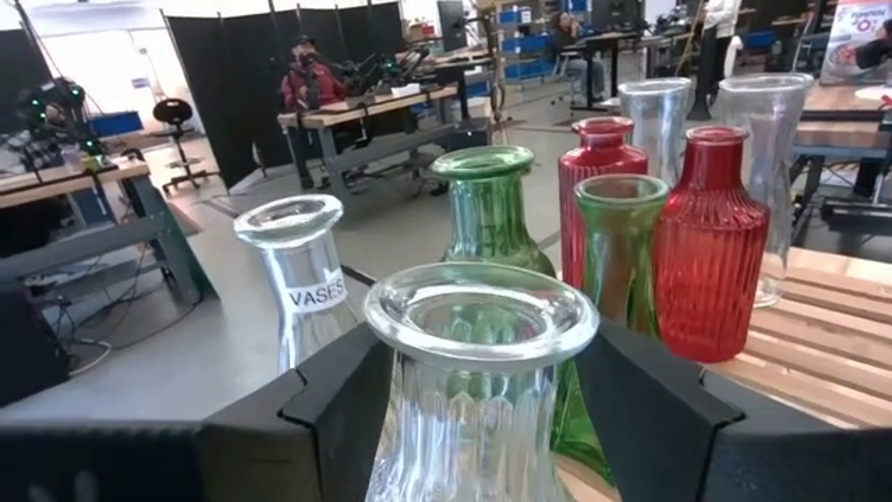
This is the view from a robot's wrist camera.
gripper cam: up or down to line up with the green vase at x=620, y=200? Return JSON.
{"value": "up"}

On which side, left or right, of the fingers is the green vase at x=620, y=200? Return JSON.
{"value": "right"}

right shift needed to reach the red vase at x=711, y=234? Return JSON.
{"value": true}

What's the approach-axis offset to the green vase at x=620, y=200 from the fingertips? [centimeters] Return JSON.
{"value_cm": 7.6}

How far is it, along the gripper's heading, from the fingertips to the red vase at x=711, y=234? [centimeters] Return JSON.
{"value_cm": 12.7}

